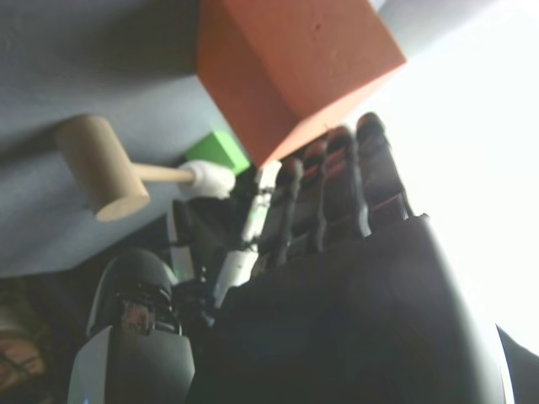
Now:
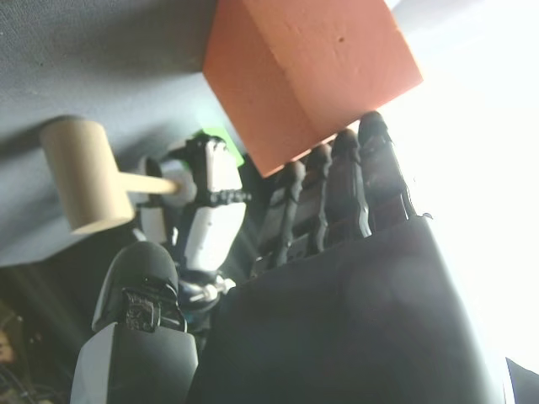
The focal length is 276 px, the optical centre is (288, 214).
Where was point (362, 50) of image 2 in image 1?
[339, 34]
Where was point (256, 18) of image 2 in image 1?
[233, 12]
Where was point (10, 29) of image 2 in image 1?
[15, 37]
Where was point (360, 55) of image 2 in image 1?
[337, 39]
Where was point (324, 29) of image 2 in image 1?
[300, 17]
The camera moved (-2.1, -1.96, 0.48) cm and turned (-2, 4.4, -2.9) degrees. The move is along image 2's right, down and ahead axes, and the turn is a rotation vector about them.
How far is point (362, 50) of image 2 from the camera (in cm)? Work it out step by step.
In image 1: (339, 34)
Lens distortion: small
With the camera's turn undone = (339, 34) rotated by (2, -4.4, 2.9) degrees = (328, 25)
Disparity in x = 328 - 362 = -34 px
Pixels from centre = 328 - 288 = 40 px
Depth = (focal length × move right - pixels from centre × move ahead) / disparity = (276 × (-2.1) - 40 × 0.48) / (-34) = (-579.6 - 19.2) / (-34) = -598.8 / (-34) = 17.6 cm
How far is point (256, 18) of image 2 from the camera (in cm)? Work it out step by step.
In image 1: (233, 12)
Lens distortion: small
With the camera's turn undone = (233, 12) rotated by (2, -4.4, 2.9) degrees = (220, -10)
Disparity in x = 220 - 256 = -36 px
Pixels from centre = 220 - 288 = -68 px
Depth = (focal length × move right - pixels from centre × move ahead) / disparity = (276 × (-2.1) - (-68) × 0.48) / (-36) = (-579.6 - (-32.64)) / (-36) = -546.96 / (-36) = 15.2 cm
